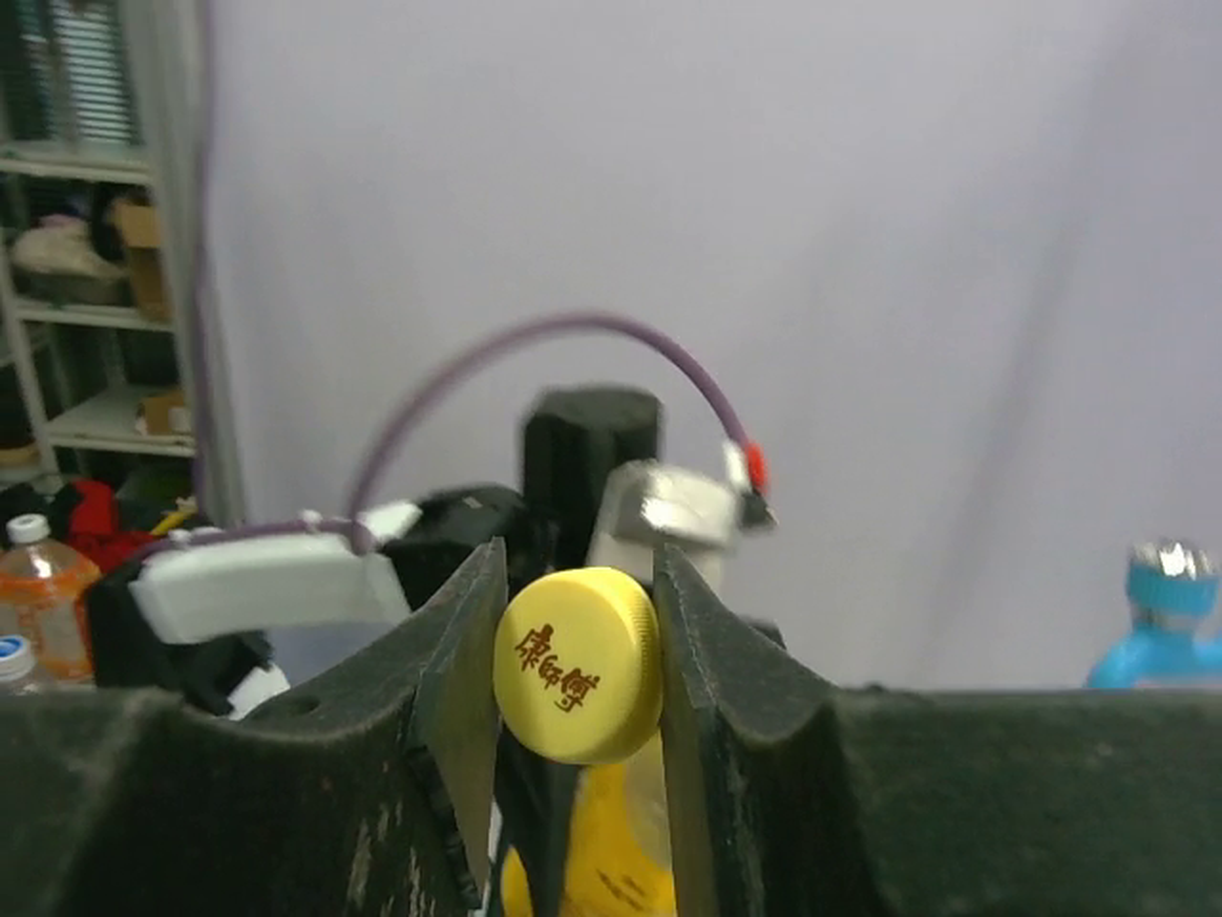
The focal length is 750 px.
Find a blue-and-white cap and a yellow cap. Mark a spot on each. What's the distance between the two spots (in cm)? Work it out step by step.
Blue-and-white cap: at (1173, 574), depth ≈ 35.8 cm
Yellow cap: at (575, 663), depth ≈ 11.7 cm
Difference in the image plane ≈ 27.7 cm
Depth difference = 35.8 - 11.7 = 24.1 cm
Distance = √(difference in the image plane² + depth difference²) = √(27.7² + 24.1²) = 36.7 cm
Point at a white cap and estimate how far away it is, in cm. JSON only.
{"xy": [31, 526], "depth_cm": 80.4}
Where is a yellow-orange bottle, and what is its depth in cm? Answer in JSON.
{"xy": [44, 574], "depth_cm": 79.8}
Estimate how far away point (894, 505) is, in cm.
73.9
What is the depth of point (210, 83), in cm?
58.4
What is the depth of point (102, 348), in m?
2.48
